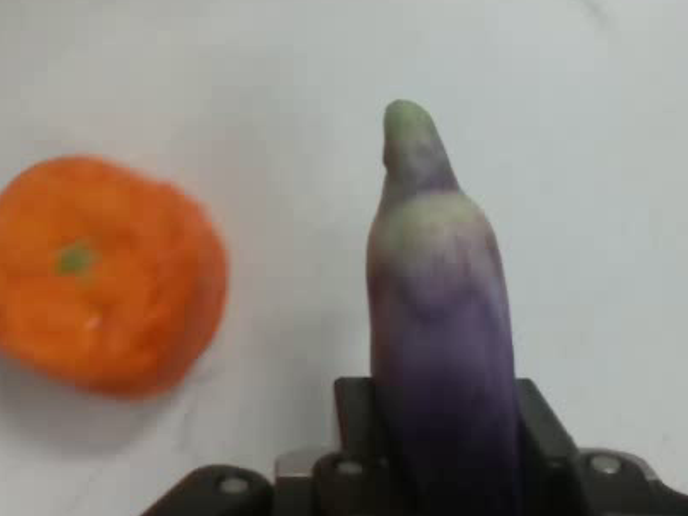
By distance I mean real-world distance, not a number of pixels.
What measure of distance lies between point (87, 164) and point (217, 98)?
0.168ft

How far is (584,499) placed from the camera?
129 millimetres

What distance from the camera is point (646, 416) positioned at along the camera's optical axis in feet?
0.92

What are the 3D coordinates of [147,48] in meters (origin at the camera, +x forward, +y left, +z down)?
(0.283, 0.054, -0.058)

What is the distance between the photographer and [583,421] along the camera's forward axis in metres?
0.28

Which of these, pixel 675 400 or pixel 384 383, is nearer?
pixel 384 383

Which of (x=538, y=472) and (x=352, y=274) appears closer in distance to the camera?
(x=538, y=472)

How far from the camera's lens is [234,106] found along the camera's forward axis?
0.28 m

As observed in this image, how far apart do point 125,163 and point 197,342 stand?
0.208 feet

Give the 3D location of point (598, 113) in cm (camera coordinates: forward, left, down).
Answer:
(28.5, -6.8, -3.9)

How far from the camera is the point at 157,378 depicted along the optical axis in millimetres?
241

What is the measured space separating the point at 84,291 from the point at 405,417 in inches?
4.20

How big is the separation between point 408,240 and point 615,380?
0.15m

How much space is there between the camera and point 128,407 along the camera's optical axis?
0.28m

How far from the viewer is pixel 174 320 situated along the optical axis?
23.3cm

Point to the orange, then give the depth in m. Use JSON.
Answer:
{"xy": [101, 274], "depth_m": 0.232}

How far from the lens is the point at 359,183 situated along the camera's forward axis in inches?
11.09
